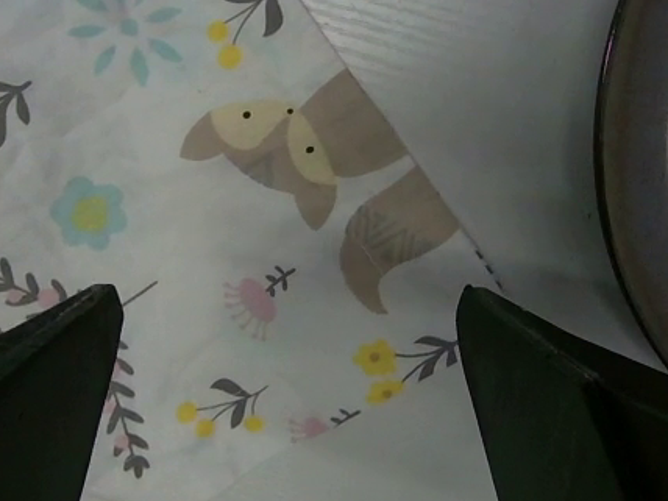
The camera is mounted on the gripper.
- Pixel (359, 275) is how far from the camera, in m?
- About 0.214 metres from the camera.
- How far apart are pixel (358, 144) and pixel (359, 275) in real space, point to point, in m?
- Estimated: 0.045 metres.
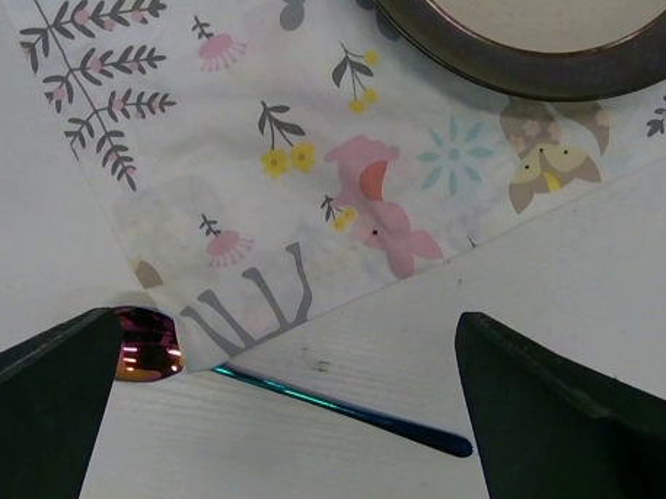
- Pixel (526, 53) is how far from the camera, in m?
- About 0.279 metres from the camera.
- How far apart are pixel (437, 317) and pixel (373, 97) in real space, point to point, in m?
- Estimated: 0.118 metres.
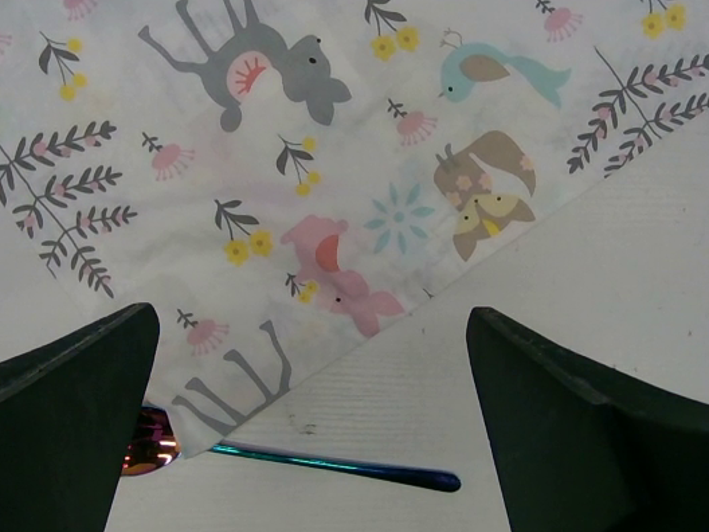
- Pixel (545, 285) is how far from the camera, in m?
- About 0.308 metres from the camera.
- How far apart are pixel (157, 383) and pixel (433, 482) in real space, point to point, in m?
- Estimated: 0.166 metres.
